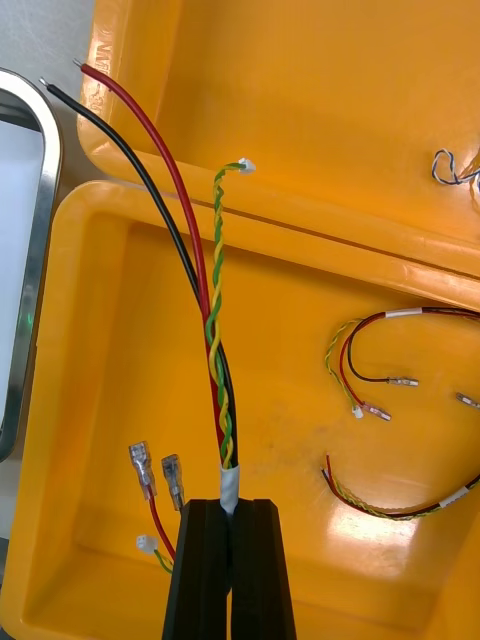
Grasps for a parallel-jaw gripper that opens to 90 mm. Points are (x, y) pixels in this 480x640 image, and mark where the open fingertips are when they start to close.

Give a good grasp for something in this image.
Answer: [[136, 542], [175, 511]]

